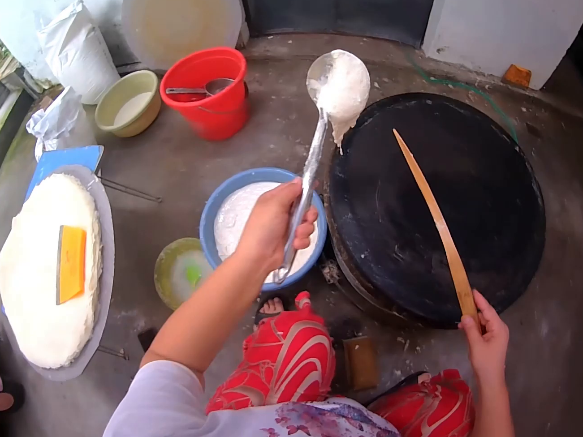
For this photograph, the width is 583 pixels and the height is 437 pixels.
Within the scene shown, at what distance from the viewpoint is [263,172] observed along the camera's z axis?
78.9 cm

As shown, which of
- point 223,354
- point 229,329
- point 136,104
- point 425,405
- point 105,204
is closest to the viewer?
point 229,329

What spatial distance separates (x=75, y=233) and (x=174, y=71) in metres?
0.635

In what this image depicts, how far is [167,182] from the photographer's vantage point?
37.58 inches

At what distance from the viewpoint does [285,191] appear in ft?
1.050

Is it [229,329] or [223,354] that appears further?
[223,354]

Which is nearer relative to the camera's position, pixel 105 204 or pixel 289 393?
pixel 289 393

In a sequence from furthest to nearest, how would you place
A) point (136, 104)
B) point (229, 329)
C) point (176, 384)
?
point (136, 104)
point (229, 329)
point (176, 384)

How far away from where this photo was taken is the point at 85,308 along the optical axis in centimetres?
42.6

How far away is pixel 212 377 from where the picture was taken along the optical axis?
0.724 metres

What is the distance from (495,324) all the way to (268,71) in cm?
122.6

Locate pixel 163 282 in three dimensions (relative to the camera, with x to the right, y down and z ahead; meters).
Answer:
(-0.384, 0.200, 0.755)

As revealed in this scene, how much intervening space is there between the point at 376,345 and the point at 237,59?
102.3 cm

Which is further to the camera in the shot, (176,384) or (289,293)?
(289,293)

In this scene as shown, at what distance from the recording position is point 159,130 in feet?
3.445

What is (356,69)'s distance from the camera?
0.361 meters

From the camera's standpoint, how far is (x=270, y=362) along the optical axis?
36.5cm

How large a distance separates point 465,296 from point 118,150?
1.320 meters

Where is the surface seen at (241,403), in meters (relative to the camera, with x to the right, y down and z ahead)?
(-0.081, 0.301, 0.368)

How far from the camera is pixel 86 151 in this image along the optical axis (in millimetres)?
607

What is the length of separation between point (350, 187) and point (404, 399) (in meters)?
0.450

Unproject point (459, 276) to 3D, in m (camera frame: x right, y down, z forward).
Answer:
(0.253, 0.093, 0.356)

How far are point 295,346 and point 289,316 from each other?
6.4 centimetres
